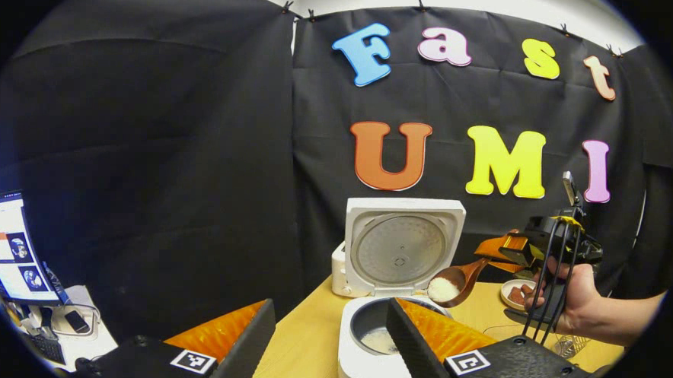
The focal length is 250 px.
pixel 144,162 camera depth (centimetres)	53.0
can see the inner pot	yes
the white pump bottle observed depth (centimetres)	white pump bottle not found
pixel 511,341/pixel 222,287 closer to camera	pixel 511,341
